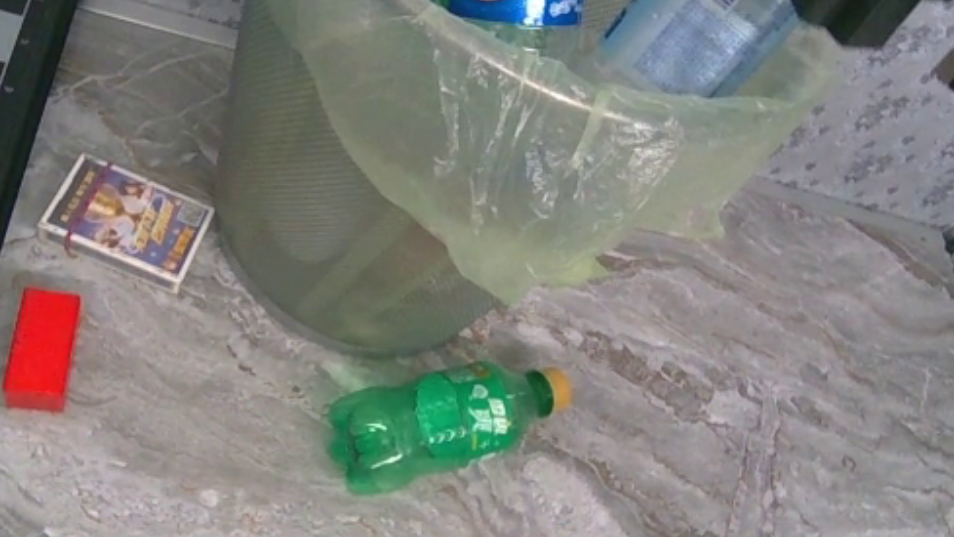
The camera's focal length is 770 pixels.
Suppose the small card box at (125,221) gets nudged to the left in the picture; would it end up more centred? no
Panning which way, left or right, would carry the small card box at (125,221) out of view before it ever reaches the centre? right
